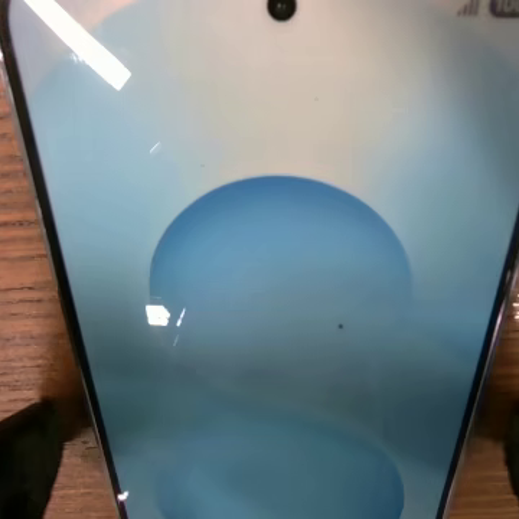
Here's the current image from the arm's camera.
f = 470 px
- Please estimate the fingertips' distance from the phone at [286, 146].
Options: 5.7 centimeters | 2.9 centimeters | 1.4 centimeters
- 5.7 centimeters
